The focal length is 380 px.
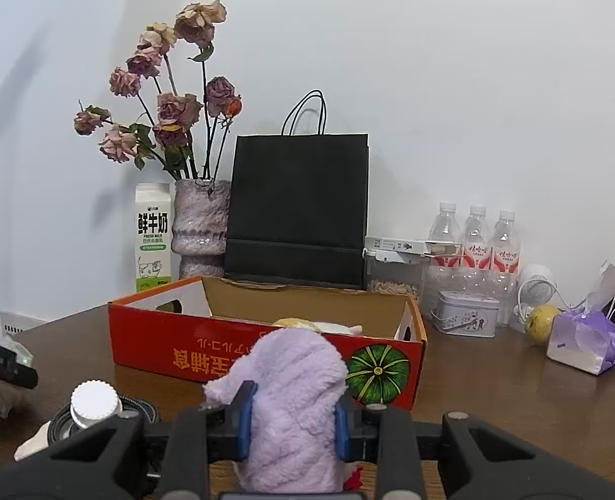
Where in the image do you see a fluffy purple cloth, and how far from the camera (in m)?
[292, 382], 0.117 m

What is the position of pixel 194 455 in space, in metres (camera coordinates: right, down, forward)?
(-0.023, 0.041, 0.066)

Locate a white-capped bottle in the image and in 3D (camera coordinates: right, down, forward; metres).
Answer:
[94, 399], at (-0.154, 0.104, 0.224)

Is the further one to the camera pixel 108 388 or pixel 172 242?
pixel 172 242

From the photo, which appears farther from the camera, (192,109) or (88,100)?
(88,100)

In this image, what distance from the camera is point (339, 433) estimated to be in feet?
0.322

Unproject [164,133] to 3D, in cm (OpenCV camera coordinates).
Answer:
(-25.0, -21.3, 61.8)

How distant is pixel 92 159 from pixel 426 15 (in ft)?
2.997

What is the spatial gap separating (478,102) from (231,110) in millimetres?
497

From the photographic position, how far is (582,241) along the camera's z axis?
25.71 inches

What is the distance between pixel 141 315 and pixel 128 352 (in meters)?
0.052

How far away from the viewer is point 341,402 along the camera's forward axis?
0.110 metres

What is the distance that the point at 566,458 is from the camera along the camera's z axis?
0.223m

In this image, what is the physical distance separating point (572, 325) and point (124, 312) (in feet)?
1.950

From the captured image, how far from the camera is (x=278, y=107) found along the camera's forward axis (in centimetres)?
77.9

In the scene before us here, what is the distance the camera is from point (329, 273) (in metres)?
0.660

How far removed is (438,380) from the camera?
0.395 meters

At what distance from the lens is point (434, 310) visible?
0.665m

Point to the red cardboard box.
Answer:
(241, 346)

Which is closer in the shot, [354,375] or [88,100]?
[354,375]

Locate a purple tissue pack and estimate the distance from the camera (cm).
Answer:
(585, 346), 42.4 cm
